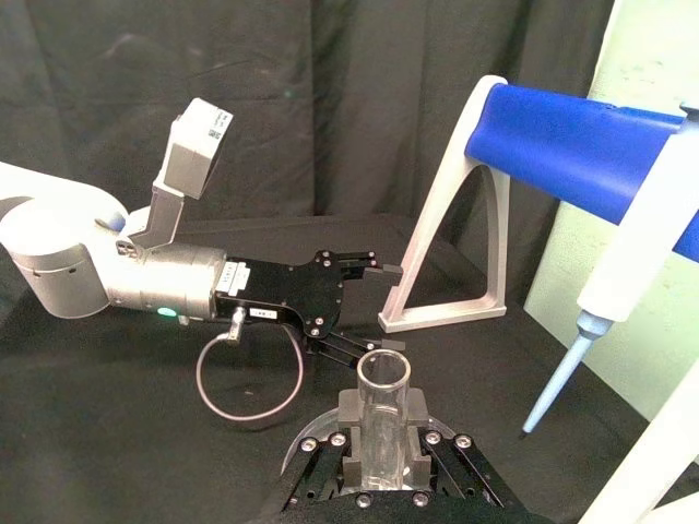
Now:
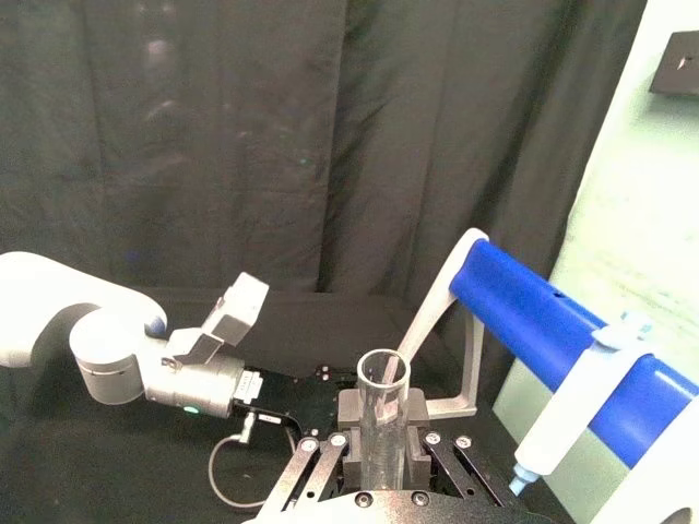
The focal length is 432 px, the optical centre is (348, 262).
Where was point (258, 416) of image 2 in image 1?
[249, 311]
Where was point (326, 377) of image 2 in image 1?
[327, 263]
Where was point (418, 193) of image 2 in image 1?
[416, 88]
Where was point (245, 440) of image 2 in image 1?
[234, 337]
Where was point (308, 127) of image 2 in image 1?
[282, 15]
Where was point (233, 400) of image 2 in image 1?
[215, 293]
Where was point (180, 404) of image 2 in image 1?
[152, 305]
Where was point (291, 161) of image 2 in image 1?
[267, 59]
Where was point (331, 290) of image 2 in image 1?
[330, 213]
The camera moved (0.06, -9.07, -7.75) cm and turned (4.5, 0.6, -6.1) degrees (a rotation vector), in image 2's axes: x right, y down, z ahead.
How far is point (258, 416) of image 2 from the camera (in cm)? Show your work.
In image 1: (249, 311)
Lens distortion: small
With the camera's turn undone = (249, 311) rotated by (-4.5, -0.6, 6.1) degrees = (237, 335)
Disparity in y = 335 - 416 = -81 px
Pixels from centre = 335 - 262 = 73 px
Depth = (focal length · move down - pixels from centre · move ahead) / disparity = (432 · (-9.07) - 73 · (-7.75)) / (-81) = (-3918.24 - (-565.75)) / (-81) = -3352.49 / (-81) = 41.4 cm
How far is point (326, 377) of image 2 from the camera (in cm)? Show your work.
In image 1: (327, 263)
Lens distortion: small
With the camera's turn undone = (327, 263) rotated by (-4.5, -0.6, 6.1) degrees = (321, 294)
Disparity in y = 294 - 377 = -83 px
Pixels from centre = 294 - 262 = 32 px
Depth = (focal length · move down - pixels from centre · move ahead) / disparity = (432 · (-9.07) - 32 · (-7.75)) / (-83) = (-3918.24 - (-248)) / (-83) = -3670.24 / (-83) = 44.2 cm
